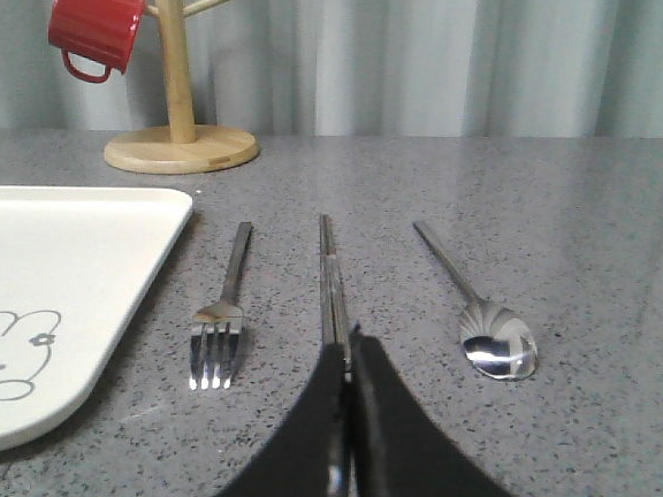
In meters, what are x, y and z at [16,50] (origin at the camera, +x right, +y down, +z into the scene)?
(-0.352, -0.222, 0.638)

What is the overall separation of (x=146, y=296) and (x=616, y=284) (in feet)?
0.91

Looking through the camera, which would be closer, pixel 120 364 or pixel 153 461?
pixel 153 461

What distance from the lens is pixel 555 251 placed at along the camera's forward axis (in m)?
0.39

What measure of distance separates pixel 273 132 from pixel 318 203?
0.779 ft

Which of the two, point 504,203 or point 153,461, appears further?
point 504,203

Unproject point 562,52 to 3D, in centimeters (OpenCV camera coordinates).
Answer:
(25.6, -21.7, 62.0)

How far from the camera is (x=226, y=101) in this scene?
648 mm

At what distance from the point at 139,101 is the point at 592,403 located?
0.57 m

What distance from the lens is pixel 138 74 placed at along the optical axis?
2.095ft

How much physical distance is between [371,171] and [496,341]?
0.966 feet

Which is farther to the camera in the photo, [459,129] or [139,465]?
[459,129]

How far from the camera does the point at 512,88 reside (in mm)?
643

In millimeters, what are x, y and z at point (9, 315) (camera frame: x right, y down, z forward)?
(-169, 35, 305)

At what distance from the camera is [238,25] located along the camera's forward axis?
0.61 m

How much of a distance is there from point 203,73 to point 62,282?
0.37 m

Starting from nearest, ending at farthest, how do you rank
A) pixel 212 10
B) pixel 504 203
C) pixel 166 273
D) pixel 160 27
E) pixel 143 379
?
pixel 143 379 → pixel 166 273 → pixel 504 203 → pixel 160 27 → pixel 212 10

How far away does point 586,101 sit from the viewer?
0.64m

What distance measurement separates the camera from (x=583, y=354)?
28.1 cm

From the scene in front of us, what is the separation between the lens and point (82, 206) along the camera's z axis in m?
0.44

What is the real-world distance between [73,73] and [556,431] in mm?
497

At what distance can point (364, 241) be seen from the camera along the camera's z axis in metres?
0.40

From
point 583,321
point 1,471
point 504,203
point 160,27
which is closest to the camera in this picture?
point 1,471
